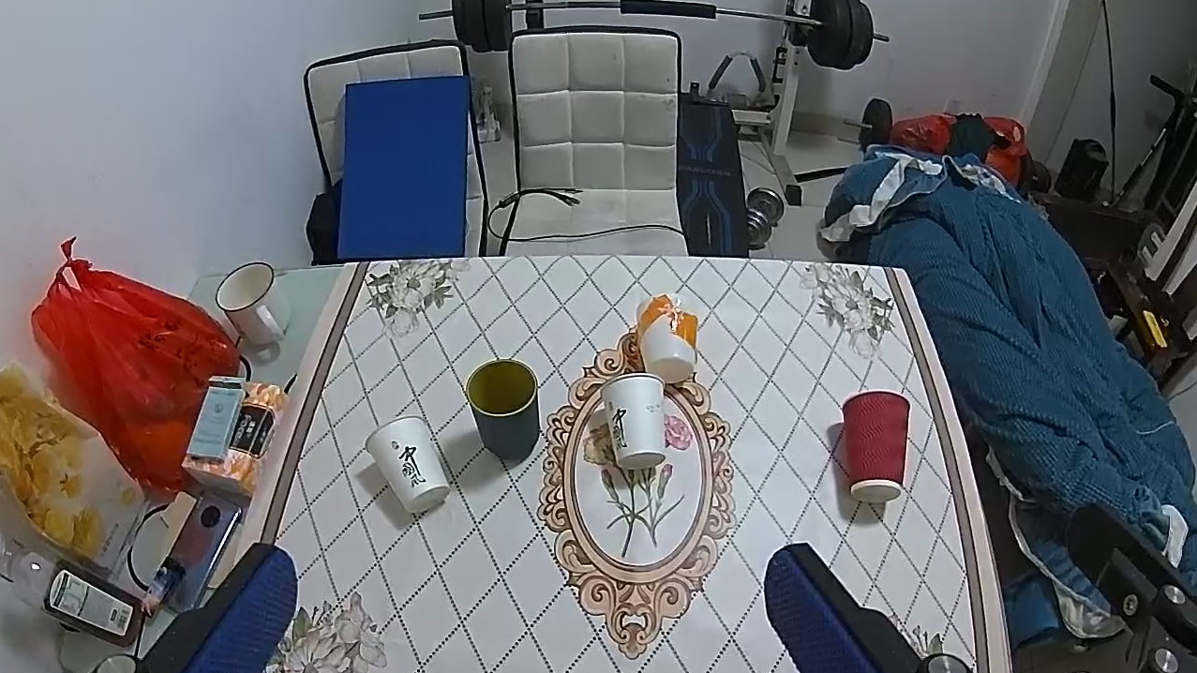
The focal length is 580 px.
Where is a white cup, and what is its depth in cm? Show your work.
Location: (406, 451)
Opposite edges: (388, 423), (438, 502)
Apparent size = sqrt((438 - 388)^2 + (502 - 423)^2) = 93 px
Physical size: about 9.7 cm
Depth = focal length * physical size / apparent size = 580 * 9.7 / 93 = 60.5 cm
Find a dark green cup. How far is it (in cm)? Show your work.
Location: (504, 387)
Opposite edges: (499, 360), (505, 459)
Apparent size = sqrt((505 - 499)^2 + (459 - 360)^2) = 99 px
Physical size: about 10.7 cm
Depth = focal length * physical size / apparent size = 580 * 10.7 / 99 = 62.7 cm
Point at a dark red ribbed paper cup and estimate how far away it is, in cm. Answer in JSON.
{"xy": [875, 416], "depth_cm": 53.8}
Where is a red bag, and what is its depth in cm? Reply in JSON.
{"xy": [140, 353], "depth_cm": 57.3}
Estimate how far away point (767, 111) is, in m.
2.065
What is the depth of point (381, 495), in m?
0.613
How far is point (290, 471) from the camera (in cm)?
63.6
